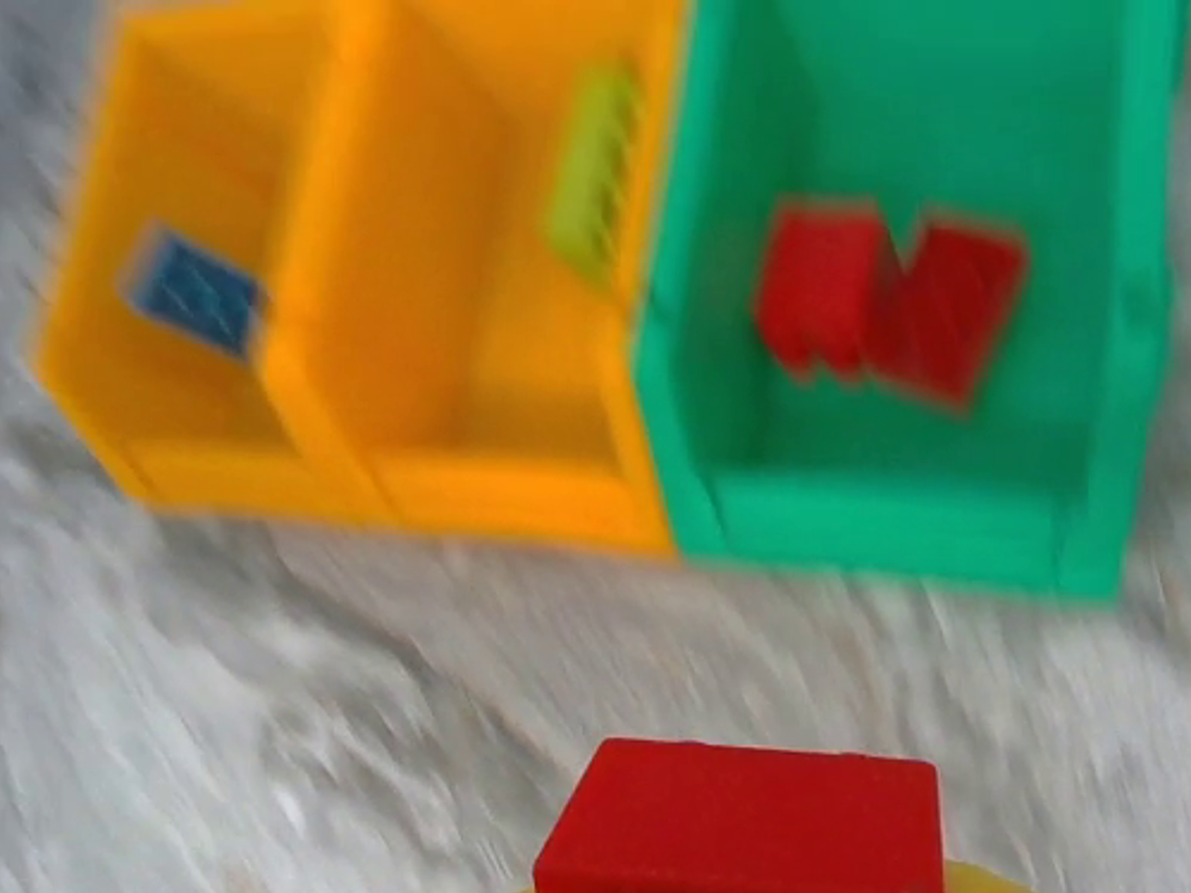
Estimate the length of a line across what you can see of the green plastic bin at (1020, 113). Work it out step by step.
Actual size ≈ 12.2 cm
Opposite edges: (658, 247), (1170, 303)
Size in the image = sqrt((1170 - 658)^2 + (303 - 247)^2) = 515 px
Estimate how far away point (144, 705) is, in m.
0.39
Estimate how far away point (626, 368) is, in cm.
23.7
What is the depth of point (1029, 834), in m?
0.26
